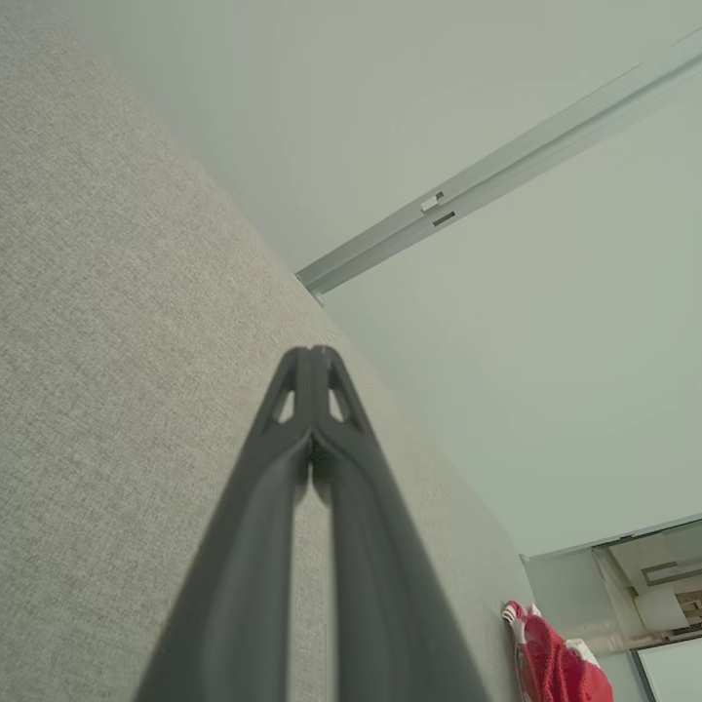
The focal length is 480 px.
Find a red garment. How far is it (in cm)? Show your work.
Position in the image: (562, 676)
Endpoints: (516, 662), (584, 646)
Span in the image = sqrt((584 - 516)^2 + (662 - 646)^2) = 70 px
Actual span ≈ 6.5 cm
Depth = focal length * actual span / span in the image = 480 * 6.5 / 70 = 44.6 cm
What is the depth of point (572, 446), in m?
0.97
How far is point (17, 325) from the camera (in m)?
0.19
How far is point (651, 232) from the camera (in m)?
0.70
